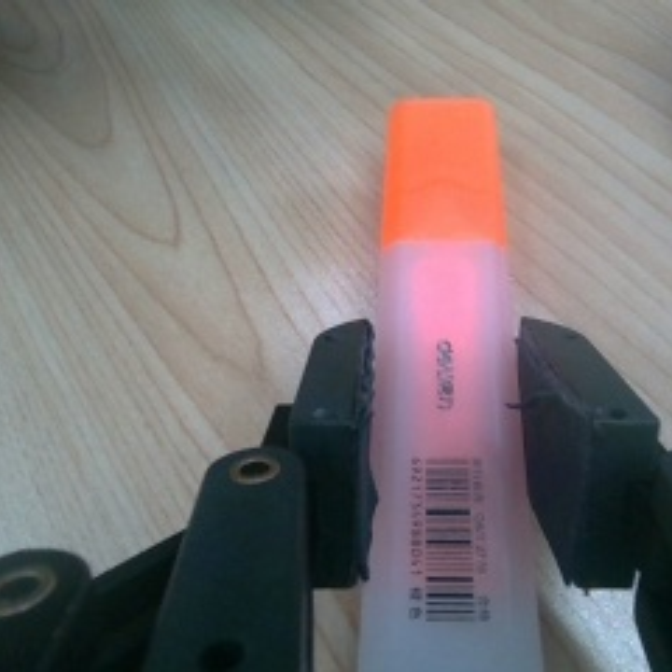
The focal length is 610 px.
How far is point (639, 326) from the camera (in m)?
0.122
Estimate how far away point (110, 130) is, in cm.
15.4
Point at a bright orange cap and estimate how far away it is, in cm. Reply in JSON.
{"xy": [441, 205], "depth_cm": 10.6}
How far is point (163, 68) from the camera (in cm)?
16.6
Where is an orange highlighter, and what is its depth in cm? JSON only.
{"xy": [449, 620], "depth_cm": 7.1}
